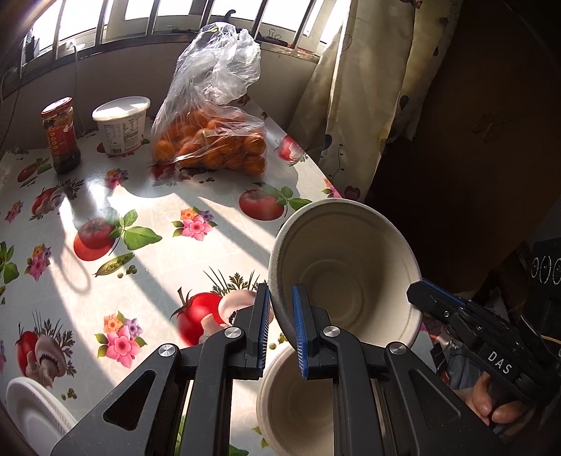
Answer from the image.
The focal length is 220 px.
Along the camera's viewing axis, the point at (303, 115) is 61.2 centimetres out.
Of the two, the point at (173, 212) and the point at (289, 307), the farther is the point at (173, 212).
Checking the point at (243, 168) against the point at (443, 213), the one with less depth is the point at (243, 168).
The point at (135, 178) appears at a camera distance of 28.1 centimetres.
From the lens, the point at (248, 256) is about 25.8 centimetres away.
